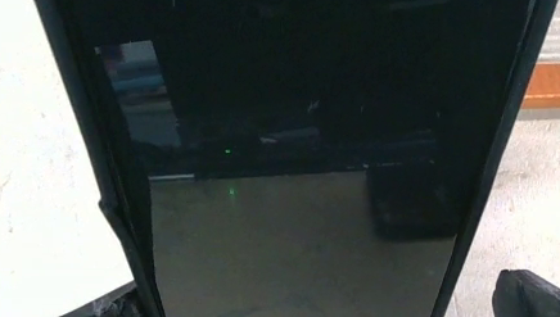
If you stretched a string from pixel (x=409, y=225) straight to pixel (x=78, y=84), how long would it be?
About 67 millimeters
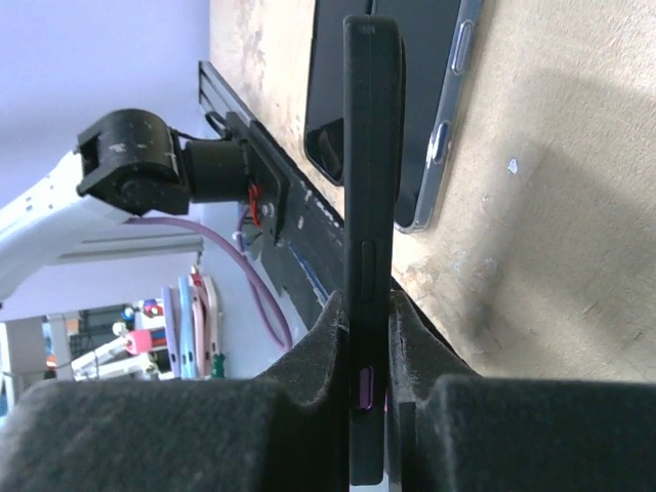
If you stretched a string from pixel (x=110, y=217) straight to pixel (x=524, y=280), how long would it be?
About 384 millimeters
